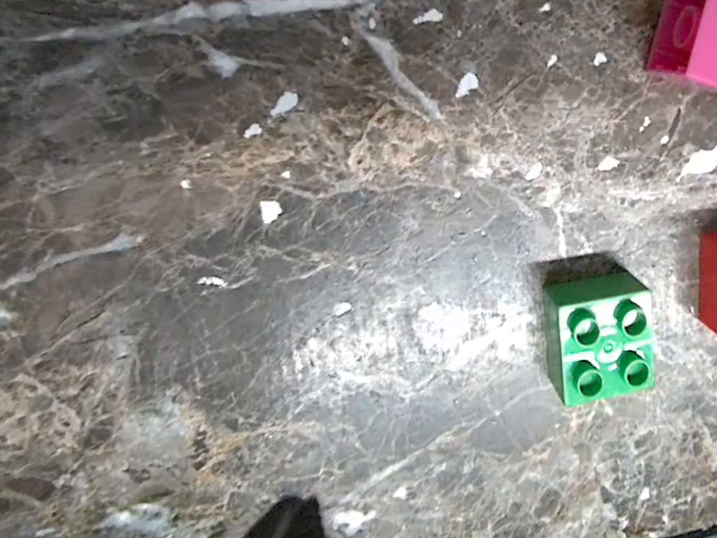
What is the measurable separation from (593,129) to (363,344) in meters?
0.10

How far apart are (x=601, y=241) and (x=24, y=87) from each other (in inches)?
6.87

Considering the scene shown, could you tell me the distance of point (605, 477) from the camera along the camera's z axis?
0.25 metres

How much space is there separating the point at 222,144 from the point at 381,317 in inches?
2.73

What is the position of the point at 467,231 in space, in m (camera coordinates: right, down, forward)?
(0.036, -0.011, 0.222)

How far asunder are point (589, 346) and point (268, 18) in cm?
13.5

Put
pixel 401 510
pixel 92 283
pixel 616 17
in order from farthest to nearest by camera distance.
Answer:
pixel 401 510 → pixel 92 283 → pixel 616 17

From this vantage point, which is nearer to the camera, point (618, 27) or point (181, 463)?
point (618, 27)

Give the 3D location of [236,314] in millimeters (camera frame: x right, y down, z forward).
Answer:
(-34, 11, 230)

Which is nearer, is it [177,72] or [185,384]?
[177,72]

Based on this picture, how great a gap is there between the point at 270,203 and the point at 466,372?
8.2 cm

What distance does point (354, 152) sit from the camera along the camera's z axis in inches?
8.48

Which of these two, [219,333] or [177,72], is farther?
[219,333]

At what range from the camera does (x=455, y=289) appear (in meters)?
0.23

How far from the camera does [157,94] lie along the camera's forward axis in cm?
21.2

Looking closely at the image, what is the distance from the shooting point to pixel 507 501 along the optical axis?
24.8cm

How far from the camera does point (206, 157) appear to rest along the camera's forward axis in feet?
0.71

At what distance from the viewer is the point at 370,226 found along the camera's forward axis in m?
0.22

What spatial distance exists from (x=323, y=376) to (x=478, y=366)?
4.9cm

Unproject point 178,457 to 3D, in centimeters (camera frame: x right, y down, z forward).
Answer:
(-4.9, 5.1, 24.2)

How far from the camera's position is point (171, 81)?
0.692 ft

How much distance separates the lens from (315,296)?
0.748ft

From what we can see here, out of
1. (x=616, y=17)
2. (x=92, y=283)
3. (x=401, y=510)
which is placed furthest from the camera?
(x=401, y=510)
